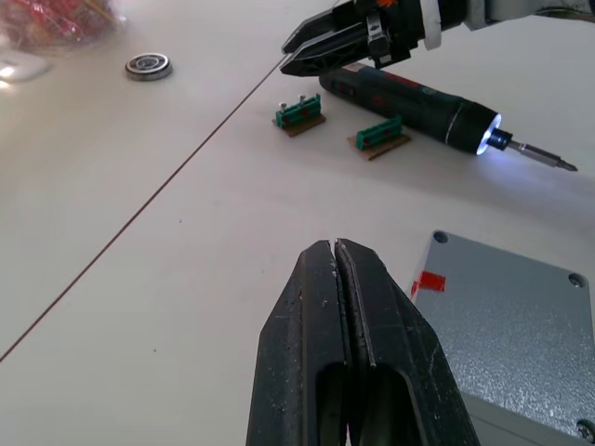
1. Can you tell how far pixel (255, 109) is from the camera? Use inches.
approximately 14.5 in
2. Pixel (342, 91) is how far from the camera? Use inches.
approximately 13.9 in
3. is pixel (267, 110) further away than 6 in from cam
yes
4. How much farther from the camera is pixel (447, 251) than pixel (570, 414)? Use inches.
approximately 1.9 in
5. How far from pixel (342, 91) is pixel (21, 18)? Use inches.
approximately 14.1 in
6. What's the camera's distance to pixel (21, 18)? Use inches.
approximately 15.4 in
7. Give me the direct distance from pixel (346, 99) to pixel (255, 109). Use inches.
approximately 3.6 in
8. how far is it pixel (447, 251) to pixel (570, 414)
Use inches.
approximately 3.0 in
